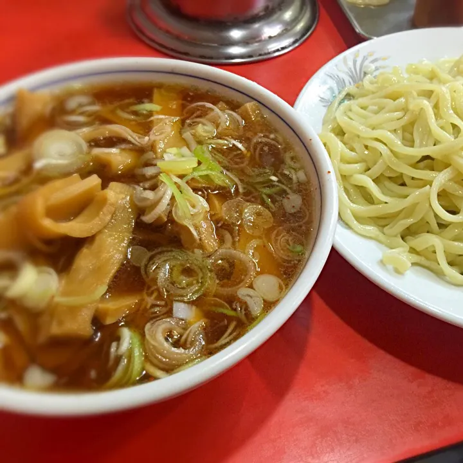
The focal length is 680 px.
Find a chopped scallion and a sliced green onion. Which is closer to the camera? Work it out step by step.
Chopped scallion: at (177, 196), depth ~ 38.5 cm
Sliced green onion: at (128, 362), depth ~ 33.2 cm
Depths: 33.2 < 38.5
Closer: sliced green onion
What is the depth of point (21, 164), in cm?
37.9
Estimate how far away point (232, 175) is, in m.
0.428
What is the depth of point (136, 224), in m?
0.381
